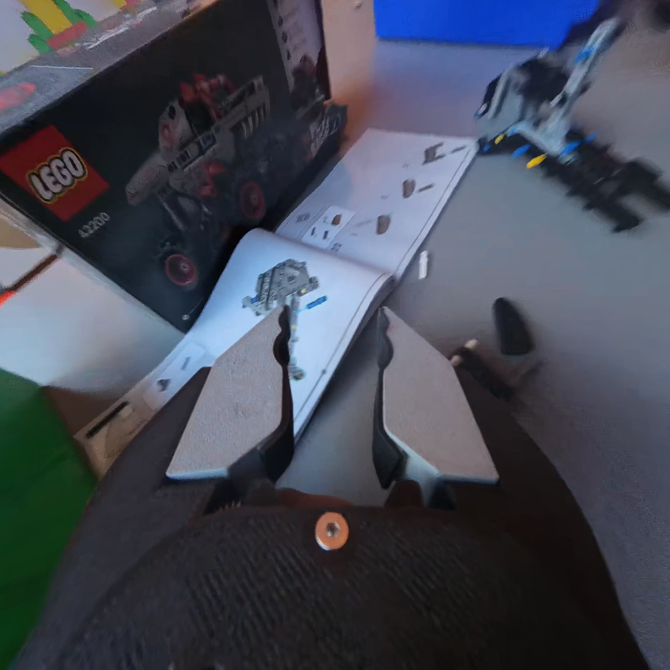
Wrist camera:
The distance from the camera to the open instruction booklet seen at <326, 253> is 21.2 centimeters.
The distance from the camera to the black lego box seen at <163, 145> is 16.4 centimeters.
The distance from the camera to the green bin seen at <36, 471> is 14.8 centimeters.
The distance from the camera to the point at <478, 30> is 36.7 centimeters.
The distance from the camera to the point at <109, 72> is 13.4 centimeters.
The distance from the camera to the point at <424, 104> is 33.3 centimeters.
